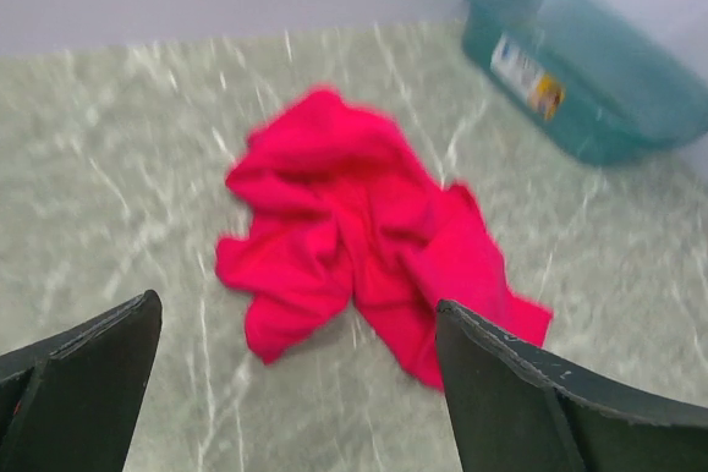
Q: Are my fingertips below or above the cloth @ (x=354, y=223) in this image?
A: below
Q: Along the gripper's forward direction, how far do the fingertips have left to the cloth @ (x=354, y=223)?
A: 21.3 cm
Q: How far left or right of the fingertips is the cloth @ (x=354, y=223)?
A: right 3.8 cm
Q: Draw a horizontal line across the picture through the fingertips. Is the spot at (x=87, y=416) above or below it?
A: below
